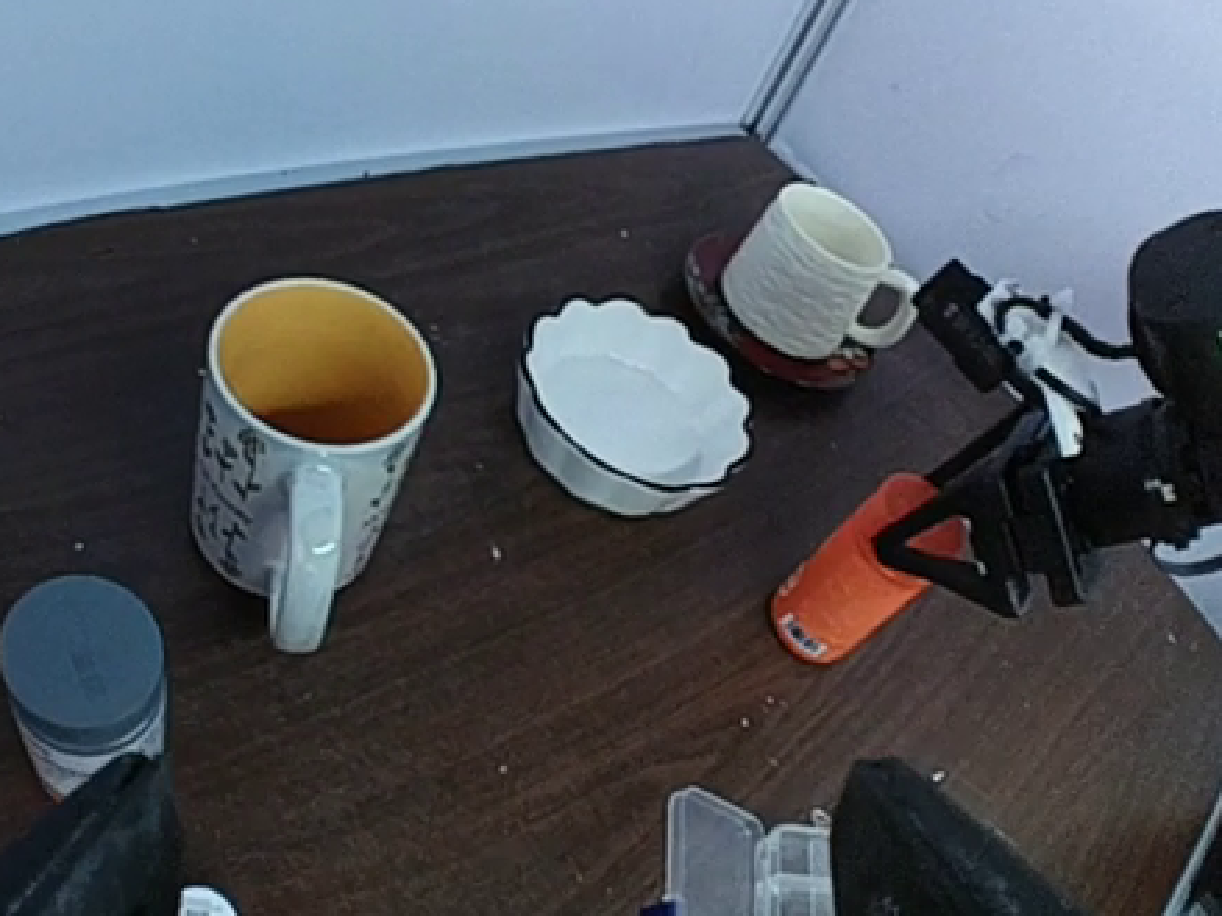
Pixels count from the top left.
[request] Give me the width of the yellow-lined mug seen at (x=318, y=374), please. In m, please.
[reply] 0.080 m.
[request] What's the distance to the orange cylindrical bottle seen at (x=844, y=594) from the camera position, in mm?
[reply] 435 mm.
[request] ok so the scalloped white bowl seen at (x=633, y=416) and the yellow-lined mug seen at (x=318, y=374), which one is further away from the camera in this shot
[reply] The scalloped white bowl.
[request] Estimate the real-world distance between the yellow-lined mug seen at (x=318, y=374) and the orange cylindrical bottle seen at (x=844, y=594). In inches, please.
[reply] 10.9 in.
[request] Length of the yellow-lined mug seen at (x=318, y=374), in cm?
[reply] 13.6 cm.
